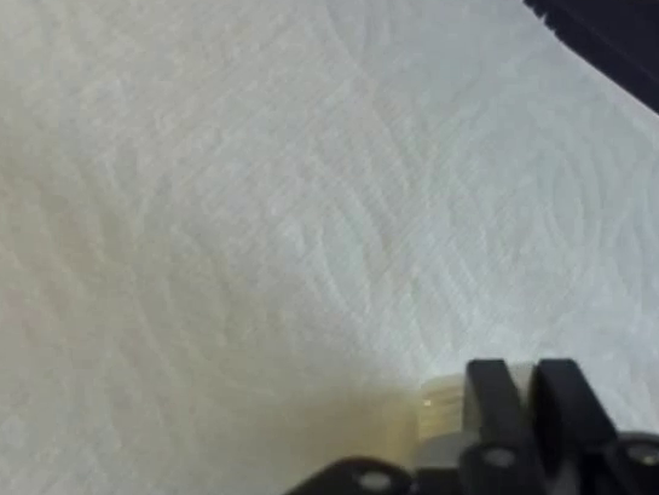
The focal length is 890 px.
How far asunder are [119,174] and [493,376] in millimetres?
77

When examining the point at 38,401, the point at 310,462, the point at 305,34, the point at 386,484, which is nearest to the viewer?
the point at 386,484

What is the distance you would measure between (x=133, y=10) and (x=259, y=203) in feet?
0.143

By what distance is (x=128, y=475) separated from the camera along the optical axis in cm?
15.0

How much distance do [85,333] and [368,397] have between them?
0.062 meters

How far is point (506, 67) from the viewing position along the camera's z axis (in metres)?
0.224

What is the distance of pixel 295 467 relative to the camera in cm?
17.2

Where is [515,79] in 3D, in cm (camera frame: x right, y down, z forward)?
(4.7, -4.2, 22.5)

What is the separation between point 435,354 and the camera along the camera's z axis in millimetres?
200

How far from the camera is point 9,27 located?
0.160 meters

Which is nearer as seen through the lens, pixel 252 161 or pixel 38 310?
pixel 38 310

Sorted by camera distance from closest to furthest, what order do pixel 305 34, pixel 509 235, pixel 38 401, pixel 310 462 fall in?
pixel 38 401
pixel 310 462
pixel 305 34
pixel 509 235

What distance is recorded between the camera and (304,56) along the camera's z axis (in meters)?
0.194

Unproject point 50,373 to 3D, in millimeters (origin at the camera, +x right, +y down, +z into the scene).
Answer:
(-46, 21, 149)

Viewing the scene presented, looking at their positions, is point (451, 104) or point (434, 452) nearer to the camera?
point (434, 452)

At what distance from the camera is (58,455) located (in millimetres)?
144

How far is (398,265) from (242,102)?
4.9 centimetres

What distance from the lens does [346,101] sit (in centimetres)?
19.8

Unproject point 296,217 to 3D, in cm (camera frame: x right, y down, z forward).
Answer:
(-0.7, -0.6, 18.6)

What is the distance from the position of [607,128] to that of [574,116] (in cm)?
1.2

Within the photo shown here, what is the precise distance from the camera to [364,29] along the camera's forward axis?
0.668 feet

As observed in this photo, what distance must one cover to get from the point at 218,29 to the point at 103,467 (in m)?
0.089

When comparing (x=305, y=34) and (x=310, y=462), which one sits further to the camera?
(x=305, y=34)
